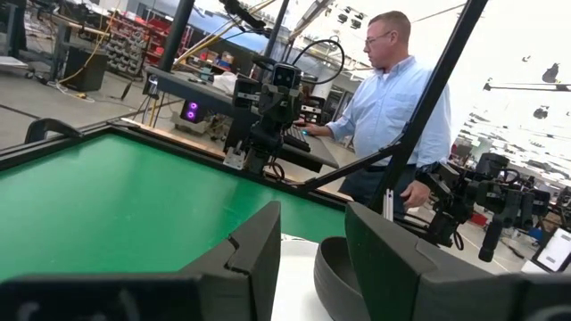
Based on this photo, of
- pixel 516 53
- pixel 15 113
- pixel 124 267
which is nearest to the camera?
pixel 124 267

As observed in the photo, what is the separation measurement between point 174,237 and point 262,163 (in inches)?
14.94

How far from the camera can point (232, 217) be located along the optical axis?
0.535 metres

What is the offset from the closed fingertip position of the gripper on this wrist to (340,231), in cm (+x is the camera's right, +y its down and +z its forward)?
(11.0, 13.7, 55.4)

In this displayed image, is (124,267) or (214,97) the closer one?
(124,267)

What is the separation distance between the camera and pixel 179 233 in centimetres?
42.9

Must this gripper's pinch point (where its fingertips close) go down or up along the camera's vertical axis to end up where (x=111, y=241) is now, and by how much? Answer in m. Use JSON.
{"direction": "down", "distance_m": 0.079}

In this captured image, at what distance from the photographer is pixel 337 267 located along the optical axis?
0.441 m

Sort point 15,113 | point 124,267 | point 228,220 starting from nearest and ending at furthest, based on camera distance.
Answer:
point 124,267 < point 228,220 < point 15,113

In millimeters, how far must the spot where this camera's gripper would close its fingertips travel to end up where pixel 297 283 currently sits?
335

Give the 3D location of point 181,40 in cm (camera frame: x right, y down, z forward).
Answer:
(-38.6, -44.5, 104.1)

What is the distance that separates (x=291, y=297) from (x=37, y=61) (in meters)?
4.654

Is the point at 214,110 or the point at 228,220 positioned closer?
the point at 228,220

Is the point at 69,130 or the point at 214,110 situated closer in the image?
the point at 69,130

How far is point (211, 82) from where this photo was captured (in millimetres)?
1211

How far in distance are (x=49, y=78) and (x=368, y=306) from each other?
4626mm

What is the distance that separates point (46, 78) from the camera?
3479 millimetres

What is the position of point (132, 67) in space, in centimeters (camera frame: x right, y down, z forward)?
(-244.5, -151.1, 450.6)

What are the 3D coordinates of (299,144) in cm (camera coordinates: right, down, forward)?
(4.1, -6.7, 104.7)

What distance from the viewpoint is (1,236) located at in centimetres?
30.7

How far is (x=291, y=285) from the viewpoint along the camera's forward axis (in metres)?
0.399

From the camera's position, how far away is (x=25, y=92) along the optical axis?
299.7cm

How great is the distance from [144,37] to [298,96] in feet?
15.937

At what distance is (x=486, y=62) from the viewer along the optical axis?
145.70 inches

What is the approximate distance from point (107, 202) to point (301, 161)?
0.695 meters

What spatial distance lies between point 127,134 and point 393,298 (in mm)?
756

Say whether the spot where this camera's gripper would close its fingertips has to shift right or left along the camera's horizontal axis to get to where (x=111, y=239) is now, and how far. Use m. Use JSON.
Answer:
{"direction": "left", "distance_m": 0.234}
